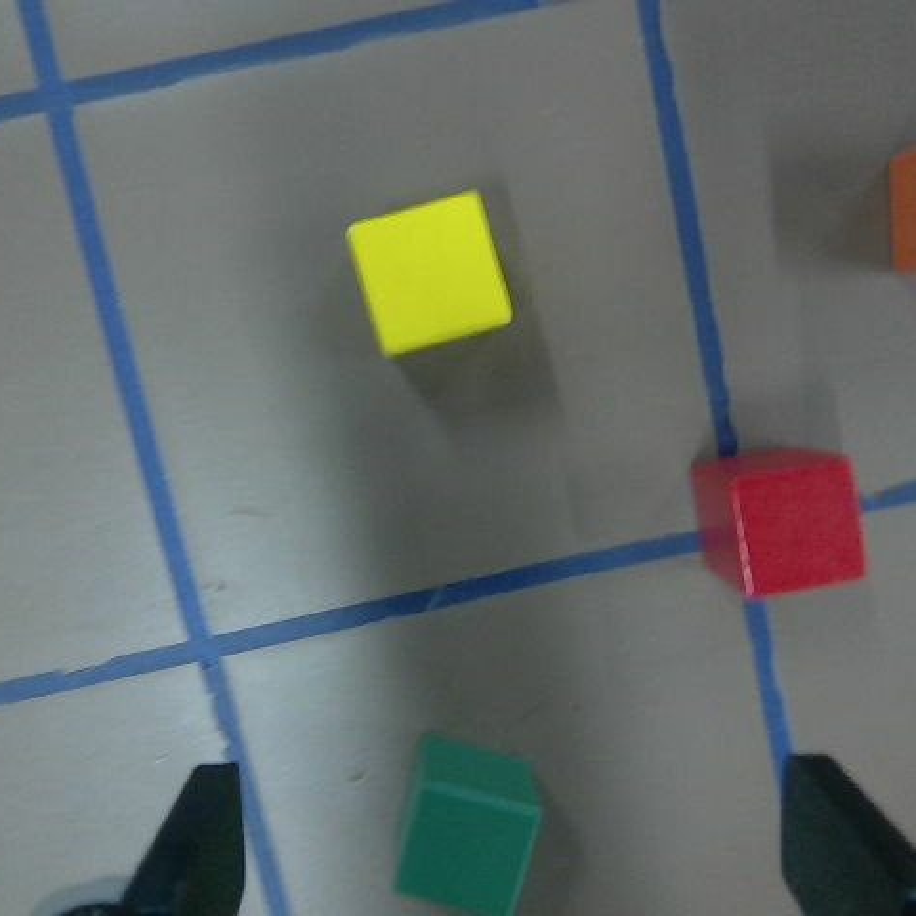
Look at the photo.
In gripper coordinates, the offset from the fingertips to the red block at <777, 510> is 11.7 centimetres right, 1.8 centimetres up and 18.3 centimetres forward.
